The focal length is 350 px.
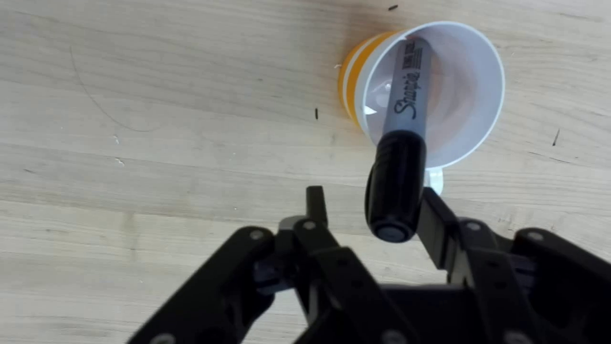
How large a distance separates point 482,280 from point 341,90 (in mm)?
169

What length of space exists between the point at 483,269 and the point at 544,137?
0.237 m

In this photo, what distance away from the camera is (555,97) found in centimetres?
26.9

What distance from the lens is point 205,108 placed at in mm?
242

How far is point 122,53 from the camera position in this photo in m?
0.225

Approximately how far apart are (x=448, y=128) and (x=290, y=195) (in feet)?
0.408

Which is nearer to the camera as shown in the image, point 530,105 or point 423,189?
point 423,189

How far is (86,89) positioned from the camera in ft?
0.752

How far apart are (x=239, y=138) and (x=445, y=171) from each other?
163 mm

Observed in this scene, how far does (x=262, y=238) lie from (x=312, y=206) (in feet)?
0.106

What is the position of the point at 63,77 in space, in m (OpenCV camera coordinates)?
(-0.157, -0.061, 0.225)

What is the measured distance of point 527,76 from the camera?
10.25 inches

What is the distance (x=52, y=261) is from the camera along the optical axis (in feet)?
0.876

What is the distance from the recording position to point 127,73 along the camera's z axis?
0.751ft

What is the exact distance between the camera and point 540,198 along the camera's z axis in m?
0.299

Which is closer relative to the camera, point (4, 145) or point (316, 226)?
point (316, 226)

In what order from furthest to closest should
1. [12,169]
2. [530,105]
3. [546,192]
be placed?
1. [546,192]
2. [530,105]
3. [12,169]

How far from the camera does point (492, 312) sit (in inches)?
3.05

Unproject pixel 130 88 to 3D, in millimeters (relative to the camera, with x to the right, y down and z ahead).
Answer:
(-118, -56, 232)

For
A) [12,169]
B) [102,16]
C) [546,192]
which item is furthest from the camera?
[546,192]

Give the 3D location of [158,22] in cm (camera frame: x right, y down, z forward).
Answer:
(-9.4, -9.5, 22.1)

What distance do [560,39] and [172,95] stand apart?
278mm

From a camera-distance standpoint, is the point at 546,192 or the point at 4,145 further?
the point at 546,192
